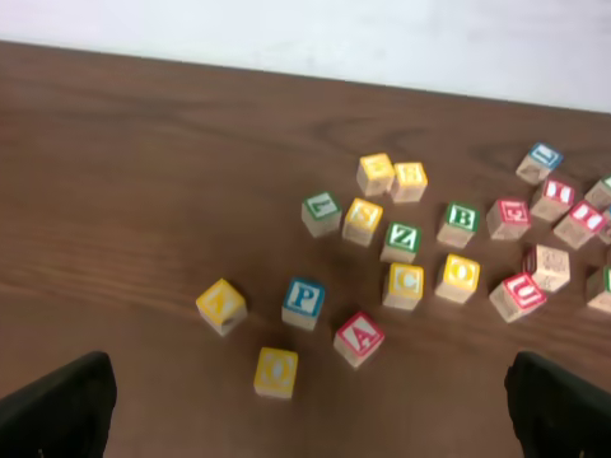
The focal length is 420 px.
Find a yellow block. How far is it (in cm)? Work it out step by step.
Pixel: (461, 274)
Endpoints: (446, 267), (478, 278)
Size in pixels = √((478 − 446)² + (278 − 267)²) = 34 px
Physical size ≈ 2.9 cm
Distance from the camera = focal length × physical size / size in pixels = 420 × 2.9 / 34 = 35.8 cm
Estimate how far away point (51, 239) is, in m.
0.41
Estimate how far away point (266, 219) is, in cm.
43.2
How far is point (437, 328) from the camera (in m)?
0.38
